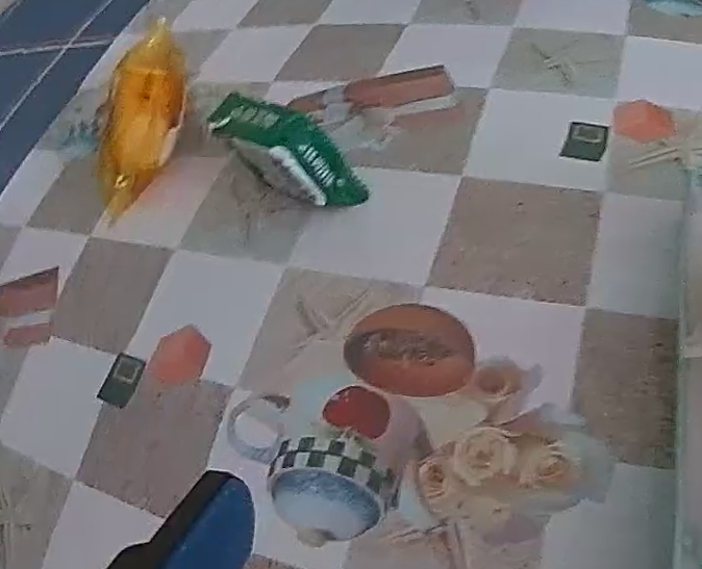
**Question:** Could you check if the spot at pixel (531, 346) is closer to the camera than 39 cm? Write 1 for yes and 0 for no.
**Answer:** 1

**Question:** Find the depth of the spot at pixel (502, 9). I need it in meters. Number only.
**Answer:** 0.362

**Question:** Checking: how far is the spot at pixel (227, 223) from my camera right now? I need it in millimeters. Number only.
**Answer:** 318

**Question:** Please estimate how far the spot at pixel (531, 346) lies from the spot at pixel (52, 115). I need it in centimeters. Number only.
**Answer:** 39.2

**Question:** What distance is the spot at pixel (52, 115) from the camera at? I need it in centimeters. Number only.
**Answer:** 43.9

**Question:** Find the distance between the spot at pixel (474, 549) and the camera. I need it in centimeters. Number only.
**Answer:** 20.1

